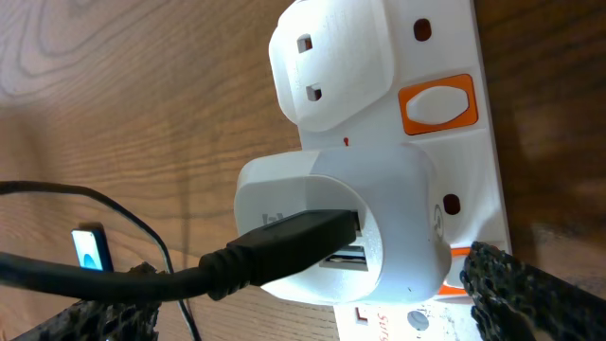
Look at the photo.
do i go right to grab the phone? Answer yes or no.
No.
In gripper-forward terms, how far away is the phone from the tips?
Approx. 19.7 cm.
